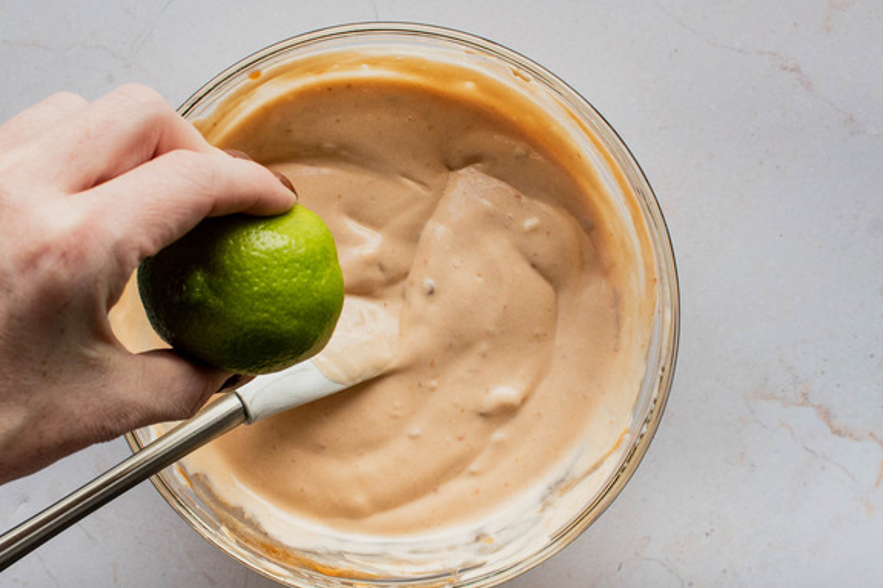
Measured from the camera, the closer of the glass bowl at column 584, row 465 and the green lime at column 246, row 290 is the green lime.
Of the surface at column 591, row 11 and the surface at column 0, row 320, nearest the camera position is the surface at column 0, row 320.
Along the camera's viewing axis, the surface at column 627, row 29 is 40.0 cm out.
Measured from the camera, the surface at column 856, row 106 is 40.3 cm away.
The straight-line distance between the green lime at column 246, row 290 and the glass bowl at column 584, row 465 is 15.8 cm.
